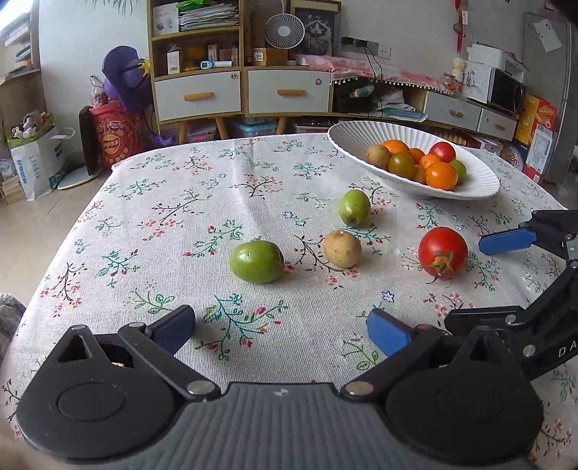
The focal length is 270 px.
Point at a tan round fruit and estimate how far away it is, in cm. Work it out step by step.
Position in the image: (342, 248)
Opposite edges: (325, 239), (359, 259)
Span in the image = sqrt((359 - 325)**2 + (259 - 239)**2) = 39 px
True span ~ 2.7 cm
Distance = focal length * true span / span in the image = 270 * 2.7 / 39 = 18.7 cm
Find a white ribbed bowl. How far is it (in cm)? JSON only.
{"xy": [350, 137], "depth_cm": 29.9}
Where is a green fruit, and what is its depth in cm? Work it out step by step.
Position in the image: (255, 261)
Opposite edges: (229, 261), (283, 261)
Span in the image = 283 - 229 = 54 px
True span ~ 3.4 cm
Distance = focal length * true span / span in the image = 270 * 3.4 / 54 = 17.0 cm
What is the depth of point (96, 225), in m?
0.218
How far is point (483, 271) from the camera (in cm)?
17.6
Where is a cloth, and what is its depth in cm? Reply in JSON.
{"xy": [149, 248], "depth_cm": 19.4}
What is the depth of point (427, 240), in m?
0.167
